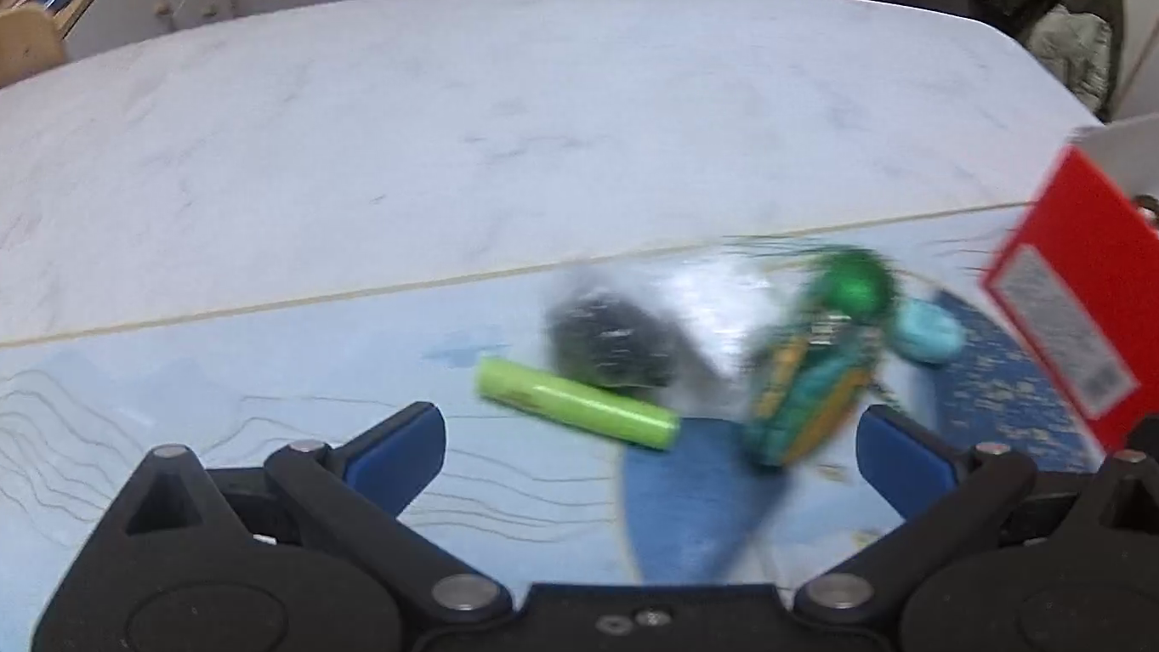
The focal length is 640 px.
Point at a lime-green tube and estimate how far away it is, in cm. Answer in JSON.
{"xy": [576, 401], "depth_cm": 24.3}
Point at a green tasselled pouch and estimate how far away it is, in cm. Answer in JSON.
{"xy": [817, 362], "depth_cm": 22.5}
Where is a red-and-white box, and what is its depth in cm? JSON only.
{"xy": [1110, 311], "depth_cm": 25.8}
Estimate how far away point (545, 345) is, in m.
0.28
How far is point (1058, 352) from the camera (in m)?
0.29
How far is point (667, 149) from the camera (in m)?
0.38
